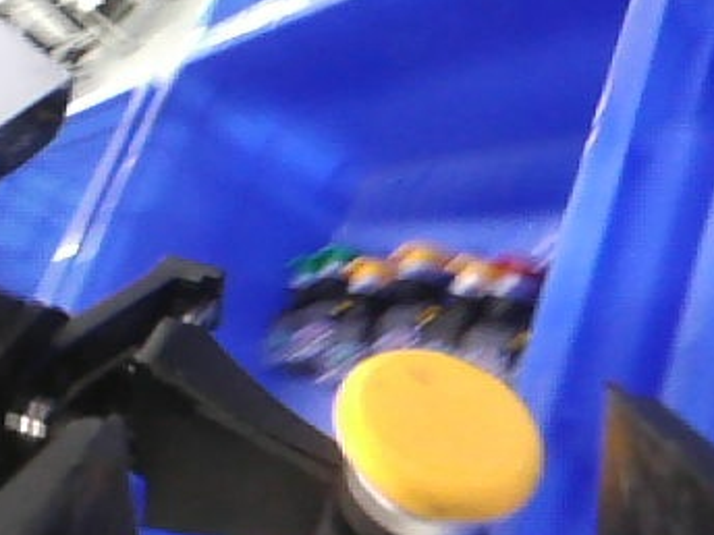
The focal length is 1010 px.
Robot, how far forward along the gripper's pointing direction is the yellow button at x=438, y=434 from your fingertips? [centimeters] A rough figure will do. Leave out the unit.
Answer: 4
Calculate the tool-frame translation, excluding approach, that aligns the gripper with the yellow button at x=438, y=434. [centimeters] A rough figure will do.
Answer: 1 right and 2 down
